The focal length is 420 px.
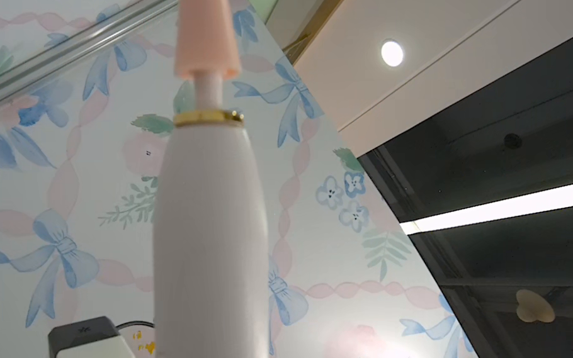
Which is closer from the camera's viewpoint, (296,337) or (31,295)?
(31,295)

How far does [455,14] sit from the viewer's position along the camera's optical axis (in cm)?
178.7

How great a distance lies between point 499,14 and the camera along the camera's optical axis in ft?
5.489

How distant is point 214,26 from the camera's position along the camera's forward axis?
7.9cm

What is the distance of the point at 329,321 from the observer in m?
0.799

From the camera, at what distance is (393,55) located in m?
2.070

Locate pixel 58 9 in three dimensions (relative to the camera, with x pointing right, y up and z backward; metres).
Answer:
(-0.368, 0.256, -0.641)

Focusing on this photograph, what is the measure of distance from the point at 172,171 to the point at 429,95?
2110mm

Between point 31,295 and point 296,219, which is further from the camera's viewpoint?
point 296,219

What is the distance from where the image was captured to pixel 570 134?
261.7cm

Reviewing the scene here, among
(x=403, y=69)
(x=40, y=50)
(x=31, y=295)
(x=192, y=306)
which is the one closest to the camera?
(x=192, y=306)

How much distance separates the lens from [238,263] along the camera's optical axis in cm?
7.4

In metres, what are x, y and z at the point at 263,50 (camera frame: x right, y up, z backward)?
(-0.053, 0.241, -0.868)

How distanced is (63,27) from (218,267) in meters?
0.766

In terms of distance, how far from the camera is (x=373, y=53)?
2.139 m

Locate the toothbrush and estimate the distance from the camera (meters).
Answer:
(211,242), 0.072 meters

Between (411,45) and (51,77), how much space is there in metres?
1.618

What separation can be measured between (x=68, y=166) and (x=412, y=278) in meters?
0.679
